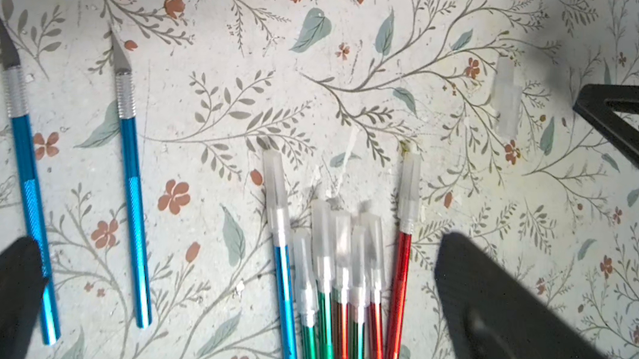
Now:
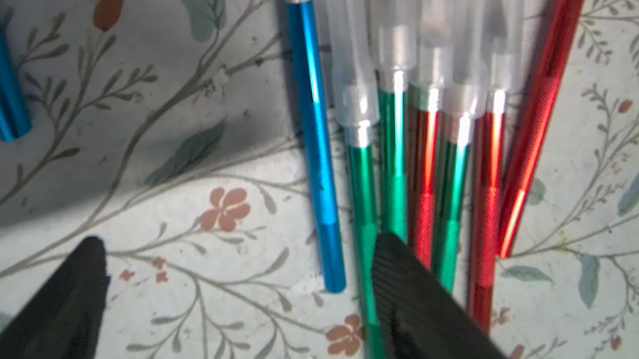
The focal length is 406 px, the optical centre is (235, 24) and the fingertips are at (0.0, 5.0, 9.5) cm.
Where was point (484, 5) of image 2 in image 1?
[364, 242]
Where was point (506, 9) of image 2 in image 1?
[375, 244]
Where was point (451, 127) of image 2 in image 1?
[354, 312]
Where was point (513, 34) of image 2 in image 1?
[380, 258]
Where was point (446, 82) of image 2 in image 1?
[349, 286]
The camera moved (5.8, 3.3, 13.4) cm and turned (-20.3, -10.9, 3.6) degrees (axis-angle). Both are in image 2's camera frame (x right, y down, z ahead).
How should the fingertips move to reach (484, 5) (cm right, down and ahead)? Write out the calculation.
In image 1: (364, 242)
Lens distortion: small, but non-square pixels can throw off triangulation
Depth ~ 11.8 cm
Right of the camera = (x - centre x) * depth / focal length = (484 - 235) * 11.8 / 406 = 7.2 cm
Down from the camera = (y - centre y) * depth / focal length = (5 - 24) * 11.8 / 406 = -0.6 cm
From the fingertips = (right, down, depth) - fingertips = (7.2, -0.6, 11.8) - (0.0, 5.0, 9.5) = (7.2, -5.6, 2.3) cm
Would closing now pinch that exact spot? no
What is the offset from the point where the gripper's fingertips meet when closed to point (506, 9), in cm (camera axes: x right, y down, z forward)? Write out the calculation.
In image 1: (375, 244)
Lens distortion: small, but non-square pixels can throw off triangulation
Depth ~ 12.0 cm
Right of the camera = (x - centre x) * depth / focal length = (506 - 235) * 12.0 / 406 = 8.0 cm
Down from the camera = (y - centre y) * depth / focal length = (9 - 24) * 12.0 / 406 = -0.4 cm
From the fingertips = (right, down, depth) - fingertips = (8.0, -0.4, 12.0) - (0.0, 5.0, 9.5) = (8.0, -5.4, 2.5) cm
Would closing now pinch that exact spot? no
